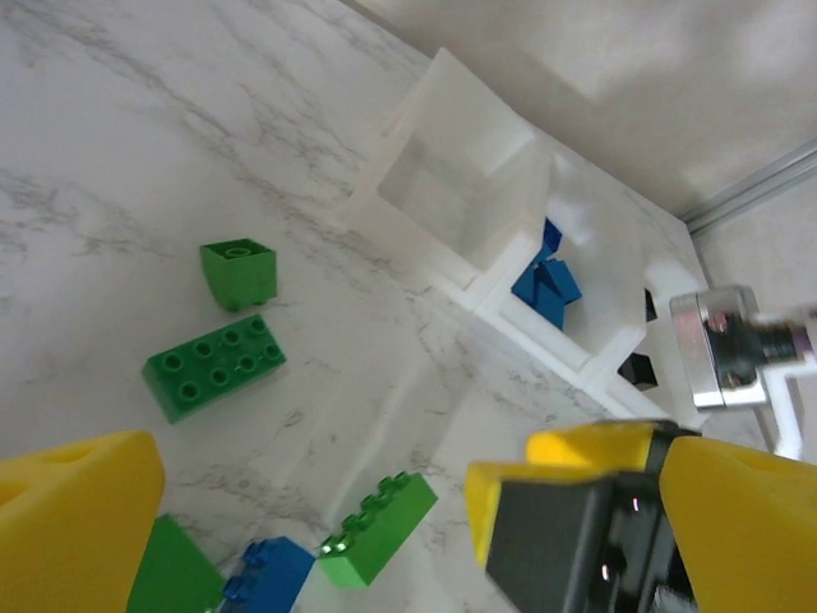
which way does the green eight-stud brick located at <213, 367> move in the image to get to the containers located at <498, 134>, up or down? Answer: Up
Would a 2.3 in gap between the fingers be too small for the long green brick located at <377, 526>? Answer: Nope
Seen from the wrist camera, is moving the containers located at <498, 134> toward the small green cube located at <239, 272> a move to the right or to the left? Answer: Left
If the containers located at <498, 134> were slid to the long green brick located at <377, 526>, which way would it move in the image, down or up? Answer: Down
